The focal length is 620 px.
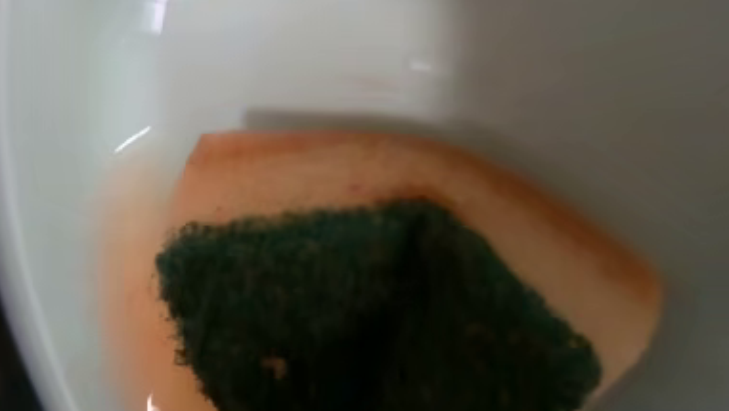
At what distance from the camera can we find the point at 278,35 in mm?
141

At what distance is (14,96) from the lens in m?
0.14

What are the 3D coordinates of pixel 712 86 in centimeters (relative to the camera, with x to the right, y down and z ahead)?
(7.9, -2.7, 14.5)

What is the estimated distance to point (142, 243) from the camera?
141mm

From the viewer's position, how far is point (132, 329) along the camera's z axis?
5.52 inches

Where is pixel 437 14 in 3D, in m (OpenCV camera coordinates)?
(0.016, -0.043, 0.142)

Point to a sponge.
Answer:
(377, 348)

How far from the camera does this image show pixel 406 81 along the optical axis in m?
0.14

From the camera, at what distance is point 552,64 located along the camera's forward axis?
146 millimetres

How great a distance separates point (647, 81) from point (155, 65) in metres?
0.11

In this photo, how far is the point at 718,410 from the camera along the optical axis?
0.16 metres

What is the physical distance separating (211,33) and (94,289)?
64mm

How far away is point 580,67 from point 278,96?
7.0 cm

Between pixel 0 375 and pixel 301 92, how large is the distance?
0.09 m

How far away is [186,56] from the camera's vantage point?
0.14 meters
